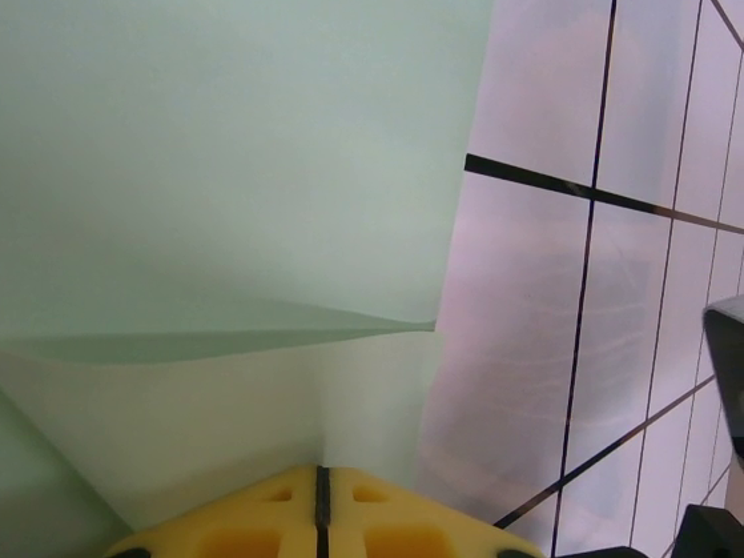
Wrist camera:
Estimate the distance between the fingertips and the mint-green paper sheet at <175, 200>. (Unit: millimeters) Approx. 56 millimeters
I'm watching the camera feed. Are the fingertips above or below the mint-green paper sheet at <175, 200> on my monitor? Below
